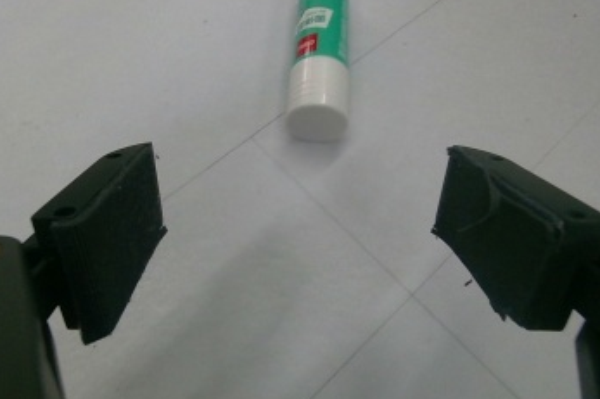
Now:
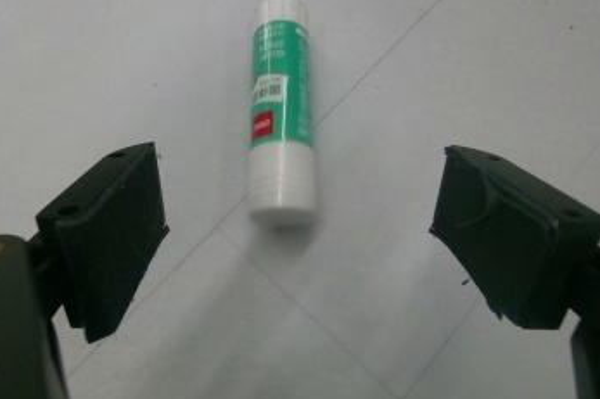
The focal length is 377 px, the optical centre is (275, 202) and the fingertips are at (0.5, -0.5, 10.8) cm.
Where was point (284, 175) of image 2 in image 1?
[324, 82]
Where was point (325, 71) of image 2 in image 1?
[360, 27]
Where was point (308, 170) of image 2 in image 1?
[344, 82]
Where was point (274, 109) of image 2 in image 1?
[318, 32]
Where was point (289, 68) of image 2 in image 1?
[333, 5]
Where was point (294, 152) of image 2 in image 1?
[333, 67]
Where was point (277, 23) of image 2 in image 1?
out of view
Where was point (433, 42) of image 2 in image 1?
[454, 14]
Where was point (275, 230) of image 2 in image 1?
[304, 143]
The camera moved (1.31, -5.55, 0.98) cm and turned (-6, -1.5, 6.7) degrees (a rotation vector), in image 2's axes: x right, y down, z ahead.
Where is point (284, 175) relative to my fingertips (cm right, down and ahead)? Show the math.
Match in image 1: (324, 82)
Lens distortion: small
Corrected for the turn = (324, 82) rotated by (6, 1.5, -6.7) degrees = (319, 31)
Parallax in y = 31 - 175 = -144 px
Pixels from centre = 31 - 202 = -171 px
Depth = (focal length * move down - pixels from centre * move ahead) / parallax = (377 * (-5.55) - (-171) * 0.98) / (-144) = (-2092.35 - (-167.58)) / (-144) = -1924.77 / (-144) = 13.4 cm
Right of the camera = (x - centre x) * depth / focal length = (284 - 275) * 13.4 / 377 = 0.3 cm
Down from the camera = (y - centre y) * depth / focal length = (175 - 202) * 13.4 / 377 = -1.0 cm
From the fingertips = (right, down, depth) - fingertips = (0.3, -1.0, 13.4) - (0.5, -0.5, 10.8) = (-0.2, -0.5, 2.6) cm
If I closed now, would that point be between the fingertips? no
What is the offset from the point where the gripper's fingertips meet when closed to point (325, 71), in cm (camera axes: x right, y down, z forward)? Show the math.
Match in image 1: (360, 27)
Lens distortion: small
Corrected for the turn = (360, 27) rotated by (6, 1.5, -6.7) degrees = (351, -35)
Parallax in y = -35 - 71 = -106 px
Pixels from centre = -35 - 202 = -237 px
Depth = (focal length * move down - pixels from centre * move ahead) / parallax = (377 * (-5.55) - (-237) * 0.98) / (-106) = (-2092.35 - (-232.26)) / (-106) = -1860.09 / (-106) = 17.5 cm
Right of the camera = (x - centre x) * depth / focal length = (325 - 275) * 17.5 / 377 = 2.3 cm
Down from the camera = (y - centre y) * depth / focal length = (71 - 202) * 17.5 / 377 = -6.1 cm
From the fingertips = (right, down, depth) - fingertips = (2.3, -6.1, 17.5) - (0.5, -0.5, 10.8) = (1.8, -5.6, 6.7) cm
If I closed now, would that point be between the fingertips? no
